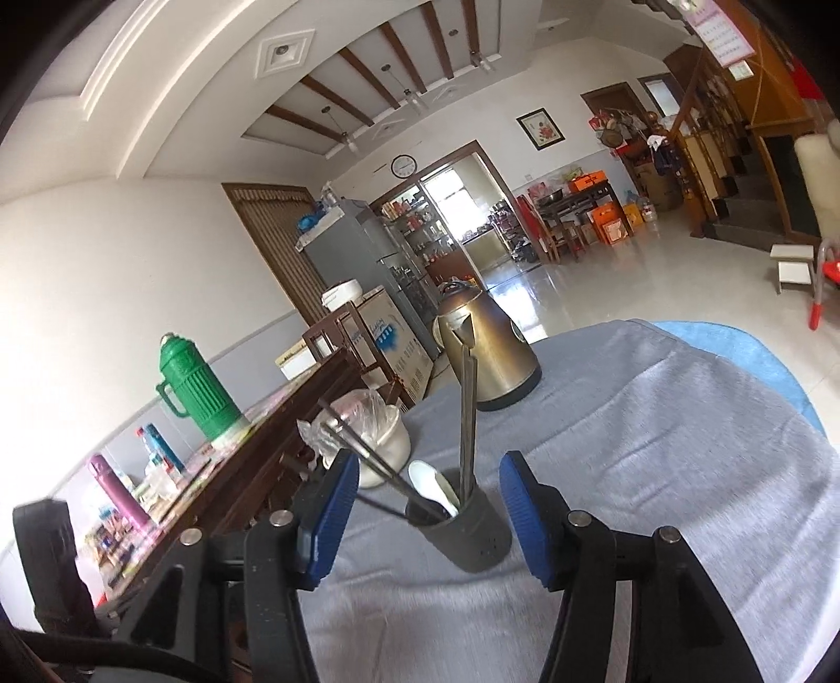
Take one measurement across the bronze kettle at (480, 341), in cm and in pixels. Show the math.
True size ≈ 25.4 cm
Opposite edges: (445, 283), (517, 401)
Size in the image = sqrt((517 - 445)^2 + (401 - 283)^2) = 138 px
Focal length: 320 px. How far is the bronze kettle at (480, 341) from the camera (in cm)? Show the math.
Distance = focal length * true size / size in the image = 320 * 25.4 / 138 = 58.9 cm
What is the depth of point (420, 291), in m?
3.615
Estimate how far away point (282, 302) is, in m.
2.524
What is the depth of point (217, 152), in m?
1.893
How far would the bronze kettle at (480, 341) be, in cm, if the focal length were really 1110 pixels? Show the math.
Distance = focal length * true size / size in the image = 1110 * 25.4 / 138 = 204.3 cm
